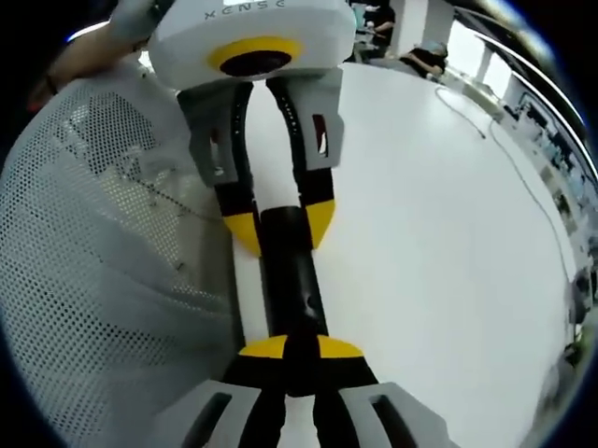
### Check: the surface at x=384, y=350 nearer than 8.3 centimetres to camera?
No.

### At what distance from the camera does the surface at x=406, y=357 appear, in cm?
12.4 centimetres.

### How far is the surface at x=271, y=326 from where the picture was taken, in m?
0.135 metres.

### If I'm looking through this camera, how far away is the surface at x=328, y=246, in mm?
171 millimetres.

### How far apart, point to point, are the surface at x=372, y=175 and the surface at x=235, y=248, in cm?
16.8 centimetres.

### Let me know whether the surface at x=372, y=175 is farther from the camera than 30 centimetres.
No.

